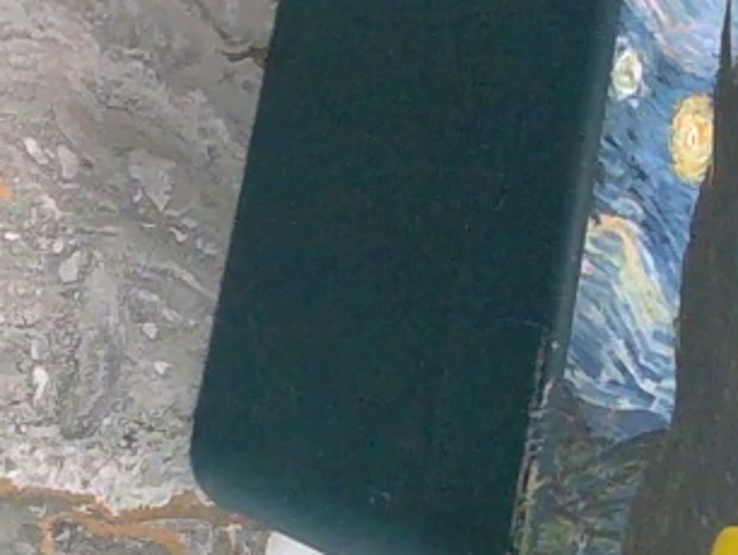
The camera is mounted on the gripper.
Of the two, the spot at pixel <30, 271> and the spot at pixel <488, 442>, the one nearest the camera is the spot at pixel <488, 442>.
The spot at pixel <379, 307> has a depth from the camera of 135 mm.
Relative to the camera, the spot at pixel <124, 334> sits at a depth of 156 mm.
The distance from the spot at pixel <379, 307> to the spot at pixel <488, 442> is 29 mm.
Seen from the camera, the spot at pixel <341, 421> lies at a depth of 136 mm.
Measured from the camera, the spot at pixel <570, 6> is 119 mm away.
From the viewpoint of this photo, the spot at pixel <457, 421> is 117 mm away.
A string stretched from the spot at pixel <30, 271> to the spot at pixel <457, 421> would measure 72 mm.
